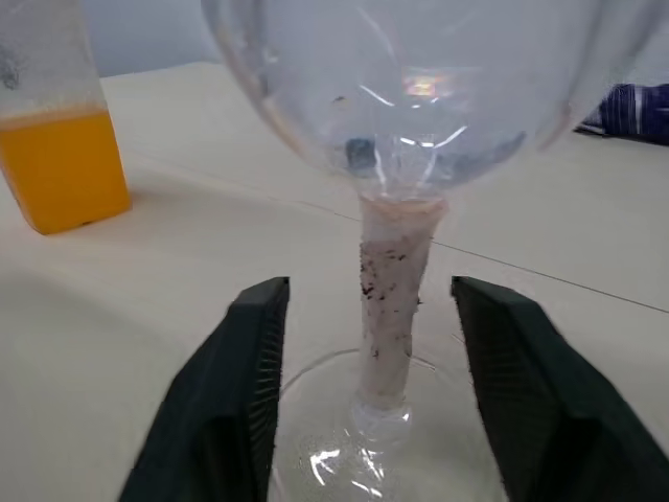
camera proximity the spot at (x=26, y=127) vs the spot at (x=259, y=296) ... The spot at (x=259, y=296)
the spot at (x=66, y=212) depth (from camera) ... 239 millimetres
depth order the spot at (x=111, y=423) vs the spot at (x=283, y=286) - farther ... The spot at (x=111, y=423)
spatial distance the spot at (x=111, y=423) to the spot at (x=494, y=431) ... 116 millimetres
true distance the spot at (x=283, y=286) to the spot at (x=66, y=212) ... 206 millimetres
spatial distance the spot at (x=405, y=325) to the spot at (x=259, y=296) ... 34 millimetres
